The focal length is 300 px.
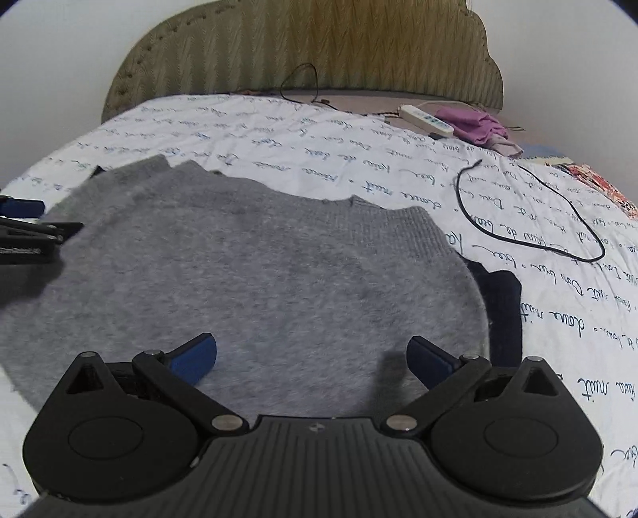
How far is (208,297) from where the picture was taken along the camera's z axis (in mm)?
189

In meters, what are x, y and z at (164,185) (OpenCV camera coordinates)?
(-0.157, -0.084, 0.271)

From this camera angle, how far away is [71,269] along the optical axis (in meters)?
0.185

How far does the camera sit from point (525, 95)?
1342mm

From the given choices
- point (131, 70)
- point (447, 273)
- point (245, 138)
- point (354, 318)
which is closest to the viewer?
point (354, 318)

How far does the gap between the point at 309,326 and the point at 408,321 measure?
2.48 inches

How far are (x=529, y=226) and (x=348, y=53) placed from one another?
3.048 ft

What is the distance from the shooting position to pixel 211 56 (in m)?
0.690

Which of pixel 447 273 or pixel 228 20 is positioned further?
pixel 228 20

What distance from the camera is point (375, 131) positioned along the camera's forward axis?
1.569ft

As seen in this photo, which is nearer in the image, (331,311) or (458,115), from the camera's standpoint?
(331,311)

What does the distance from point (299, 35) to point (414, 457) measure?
1073mm

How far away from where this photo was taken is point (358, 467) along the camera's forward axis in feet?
0.144

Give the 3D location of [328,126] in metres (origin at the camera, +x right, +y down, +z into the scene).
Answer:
(0.019, -0.240, 0.467)

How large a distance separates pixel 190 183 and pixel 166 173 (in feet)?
0.120

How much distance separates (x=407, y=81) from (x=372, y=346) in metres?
1.289

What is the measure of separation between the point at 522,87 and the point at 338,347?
2159mm

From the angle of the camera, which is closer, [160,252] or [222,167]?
[160,252]

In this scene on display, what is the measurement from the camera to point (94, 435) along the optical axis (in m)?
0.041

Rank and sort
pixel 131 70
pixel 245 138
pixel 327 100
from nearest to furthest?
1. pixel 245 138
2. pixel 131 70
3. pixel 327 100

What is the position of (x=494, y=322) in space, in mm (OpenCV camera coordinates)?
(130, 40, 188)

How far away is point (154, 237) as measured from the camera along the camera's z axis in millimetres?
220

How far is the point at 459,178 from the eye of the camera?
0.382m
